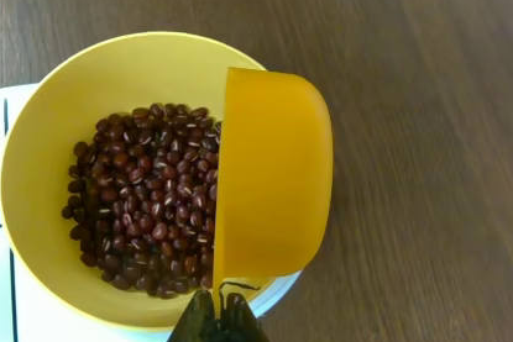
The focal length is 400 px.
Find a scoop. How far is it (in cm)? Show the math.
Pixel: (277, 137)
Edges: (270, 276), (280, 73)
Apparent size = sqrt((280 - 270)^2 + (276 - 73)^2) = 203 px
True size ≈ 5.7 cm
Depth = focal length * true size / apparent size = 400 * 5.7 / 203 = 11.2 cm
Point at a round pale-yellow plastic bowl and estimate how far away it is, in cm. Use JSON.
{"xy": [140, 69], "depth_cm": 18.5}
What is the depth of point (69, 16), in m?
0.273
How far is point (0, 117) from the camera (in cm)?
22.1
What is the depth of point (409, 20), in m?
0.301
